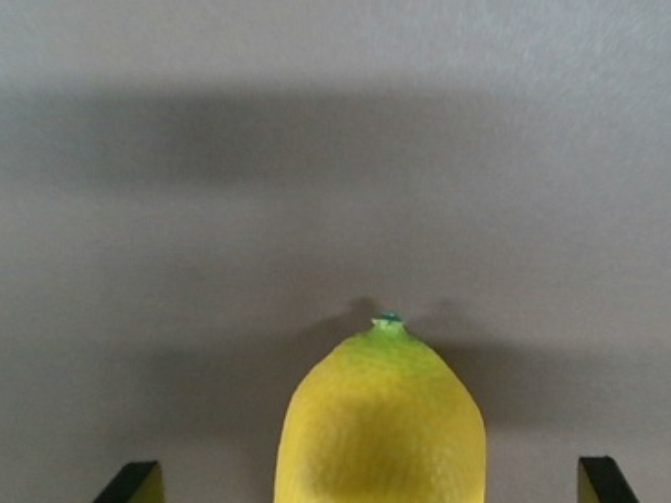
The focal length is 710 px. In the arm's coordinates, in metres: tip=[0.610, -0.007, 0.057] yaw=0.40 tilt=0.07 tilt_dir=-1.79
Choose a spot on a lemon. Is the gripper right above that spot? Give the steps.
Lemon: at (380, 478)
Where the gripper would land: (378, 436)
Error right in the picture: about 0.001 m
Error up in the picture: about -0.009 m
Picture right, in the arm's axes = (cos(yaw), sin(yaw)) = (cos(0.40), sin(0.40)) = (0.921, 0.389)
Picture up, in the arm's axes = (-sin(yaw), cos(yaw)) = (-0.389, 0.921)
Move = error right * picture right + error up * picture up = 0.001 * (0.921, 0.389) + (-0.009) * (-0.389, 0.921) = (0.004, -0.008) m
Goal = tip + move = (0.610, -0.007) + (0.004, -0.008) = (0.614, -0.015) m
Distance to move = sqrt(0.004^2 + (-0.008)^2) = 0.009 m
Lined up (within 0.02 m)? 0.009 < 0.02, so yes
